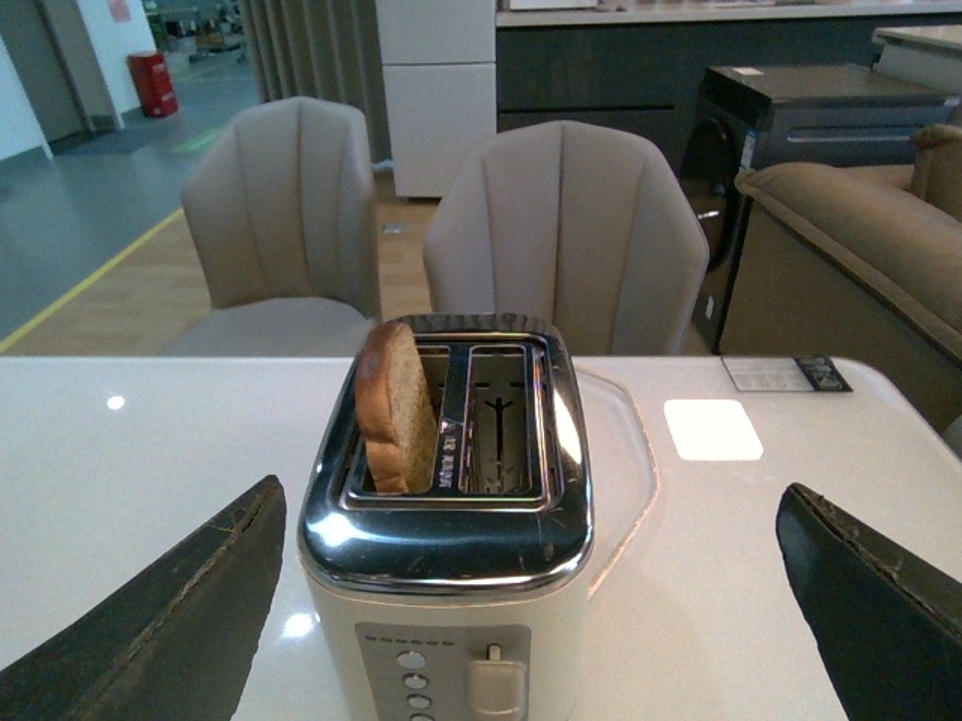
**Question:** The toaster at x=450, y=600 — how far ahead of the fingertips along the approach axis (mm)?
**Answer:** 105 millimeters

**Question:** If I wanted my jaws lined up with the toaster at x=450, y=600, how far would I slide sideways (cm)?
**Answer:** left 2 centimeters

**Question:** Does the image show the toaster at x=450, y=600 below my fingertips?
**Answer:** yes

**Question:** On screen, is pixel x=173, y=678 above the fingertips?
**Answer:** no

